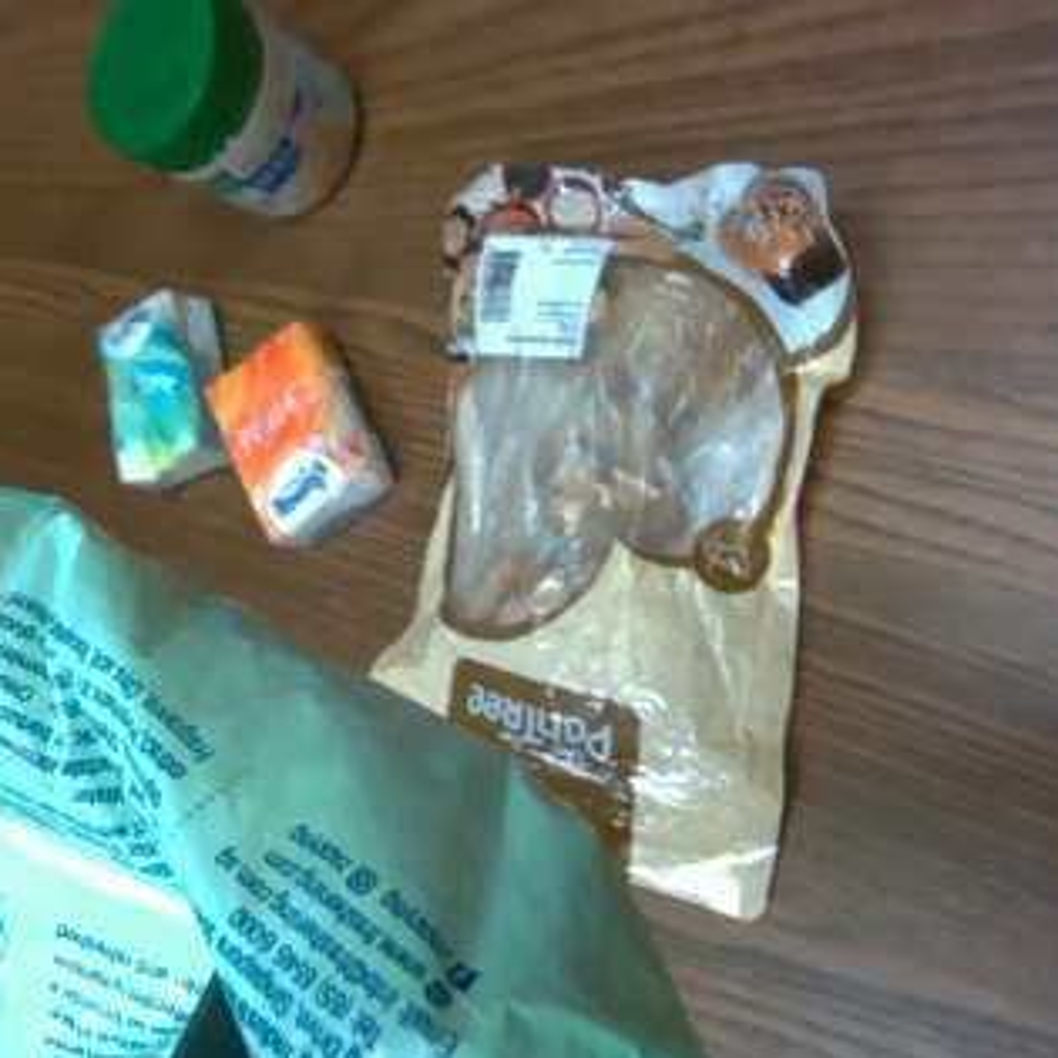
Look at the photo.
gripper opening for the orange packet: 0.054m.
the teal bag-the orange packet closer to camera: The teal bag.
sensor-to-green-lidded jar distance: 0.372m.
